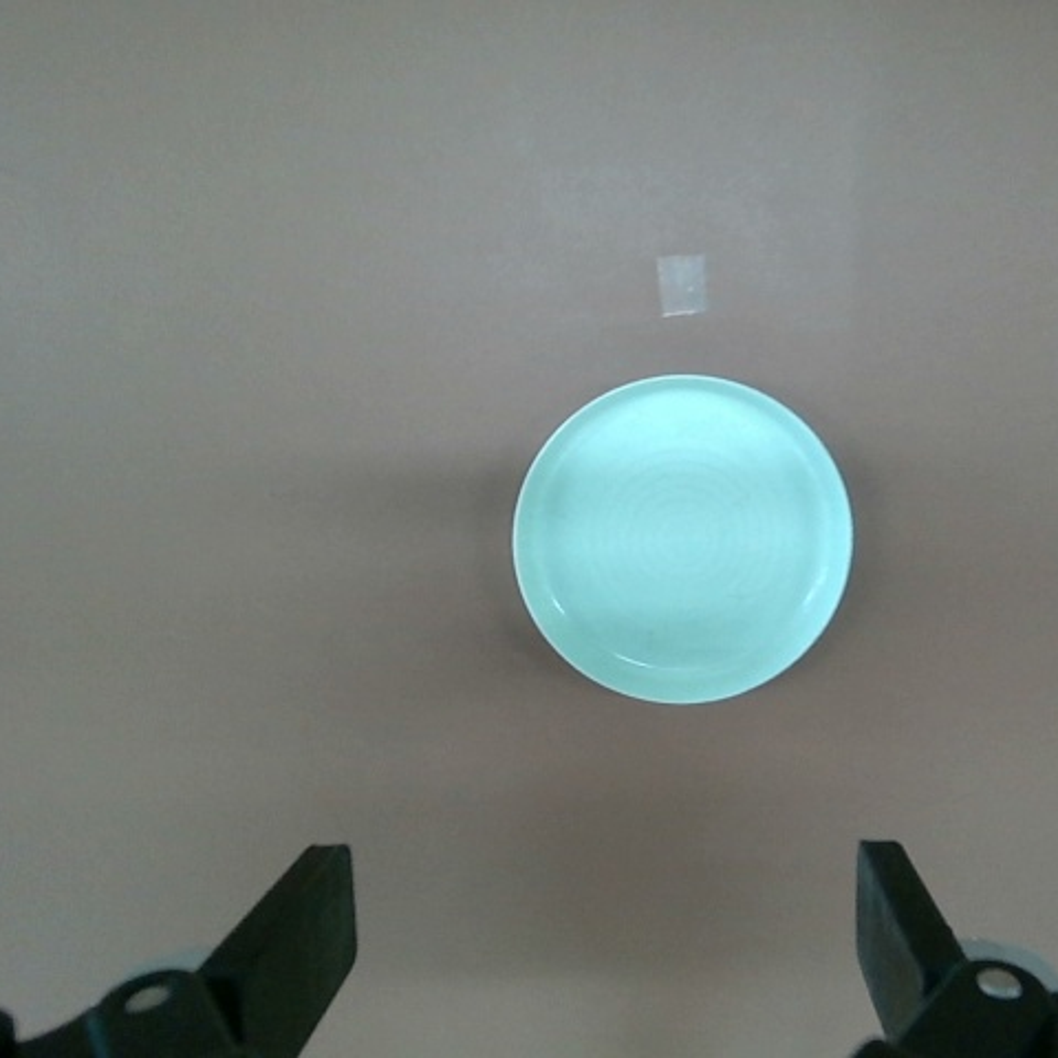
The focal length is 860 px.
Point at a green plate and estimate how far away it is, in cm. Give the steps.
Position in the image: (684, 519)
Edges: (514, 538), (851, 538)
Apparent span = 851 - 514 = 337 px
Physical span ≈ 18.4 cm
Distance from the camera = focal length × physical span / apparent span = 860 × 18.4 / 337 = 47.0 cm
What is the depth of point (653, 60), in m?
0.420
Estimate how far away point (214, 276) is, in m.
0.439
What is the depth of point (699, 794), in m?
0.516
